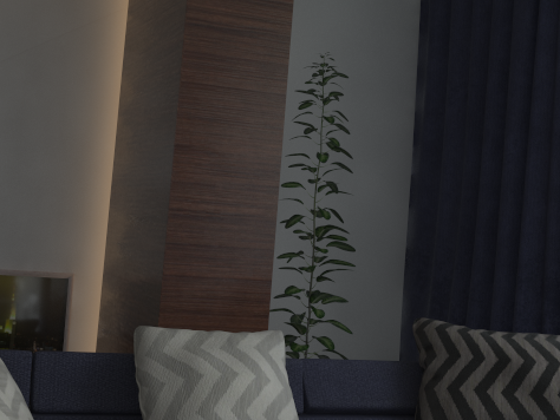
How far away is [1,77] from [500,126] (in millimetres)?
2380

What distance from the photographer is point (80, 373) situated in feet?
9.80

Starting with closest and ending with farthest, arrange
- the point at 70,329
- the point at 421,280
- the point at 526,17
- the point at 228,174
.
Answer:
the point at 228,174 → the point at 526,17 → the point at 70,329 → the point at 421,280

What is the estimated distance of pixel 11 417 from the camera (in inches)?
105

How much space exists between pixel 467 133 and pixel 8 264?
229 centimetres

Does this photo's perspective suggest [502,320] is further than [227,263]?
Yes

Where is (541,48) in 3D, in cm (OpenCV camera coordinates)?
(115, -71, 457)

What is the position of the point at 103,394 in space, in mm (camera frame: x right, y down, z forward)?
(-499, 518, 2997)

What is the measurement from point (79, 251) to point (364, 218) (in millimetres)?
1495

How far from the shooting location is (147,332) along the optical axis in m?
3.01

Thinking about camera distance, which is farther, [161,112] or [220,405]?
[161,112]

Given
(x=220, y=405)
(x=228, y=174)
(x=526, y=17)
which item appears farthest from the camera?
(x=526, y=17)

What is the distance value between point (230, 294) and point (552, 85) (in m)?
1.68

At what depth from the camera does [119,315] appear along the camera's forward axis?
464 cm

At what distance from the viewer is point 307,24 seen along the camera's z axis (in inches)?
213

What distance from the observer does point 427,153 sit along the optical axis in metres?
5.46

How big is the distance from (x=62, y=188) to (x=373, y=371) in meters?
2.25

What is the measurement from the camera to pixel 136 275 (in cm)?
443

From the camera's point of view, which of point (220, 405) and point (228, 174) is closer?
point (220, 405)

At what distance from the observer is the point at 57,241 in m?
5.07

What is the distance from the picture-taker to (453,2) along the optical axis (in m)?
5.29

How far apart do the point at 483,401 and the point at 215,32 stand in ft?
5.91

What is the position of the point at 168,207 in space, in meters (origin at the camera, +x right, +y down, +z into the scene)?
(-0.43, -0.01, 4.07)
